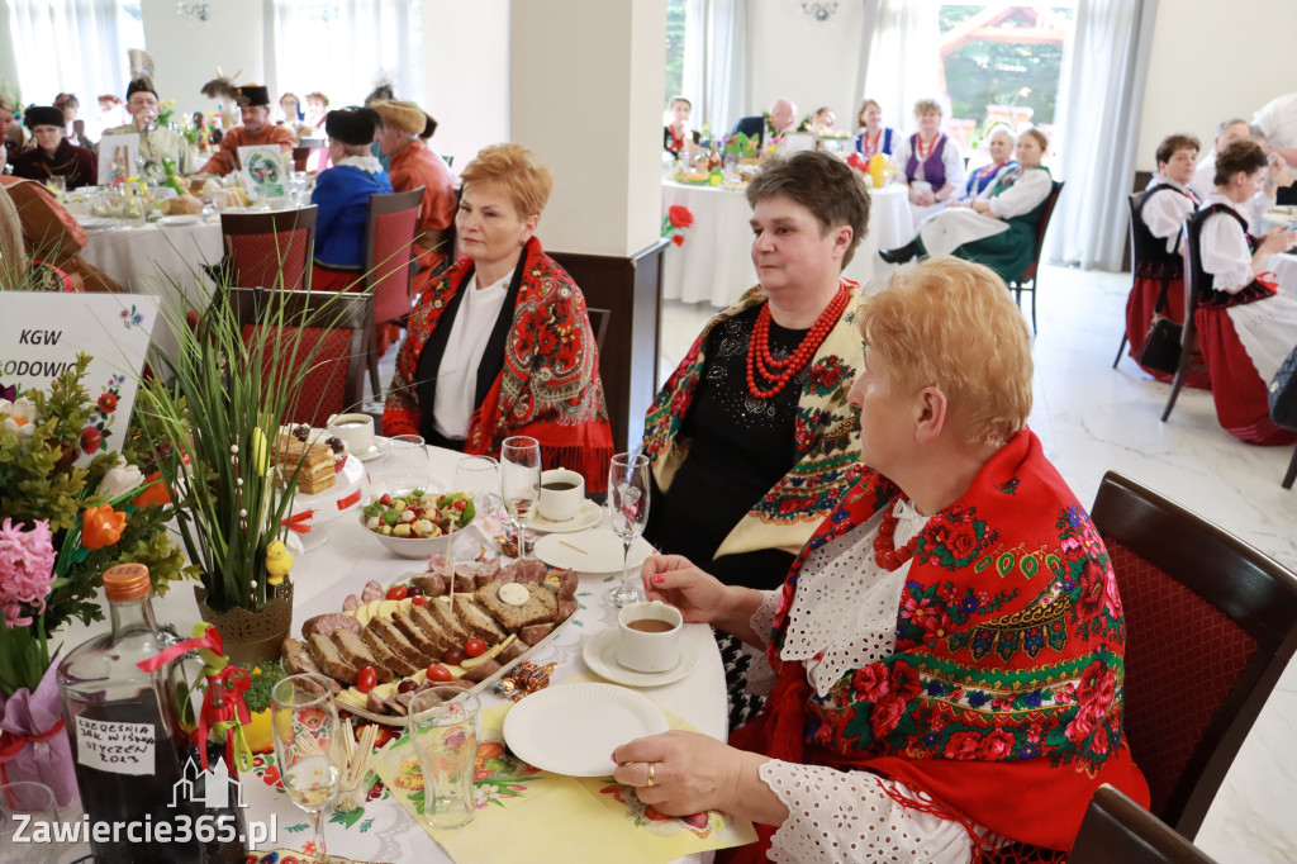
Prompt: The wine glass @ (x=628, y=520) — how wide is it in reality?
[1] 0.11 metres
[2] 0.05 metres
Response: [2] 0.05 metres

Prompt: The wicker pot — how wide is it in reality?
[1] 0.24 metres
[2] 0.12 metres
Response: [2] 0.12 metres

Prompt: Sanity check: how long is the bowl of salad really?
[1] 0.17 metres
[2] 0.25 metres
[3] 0.12 metres
Response: [1] 0.17 metres

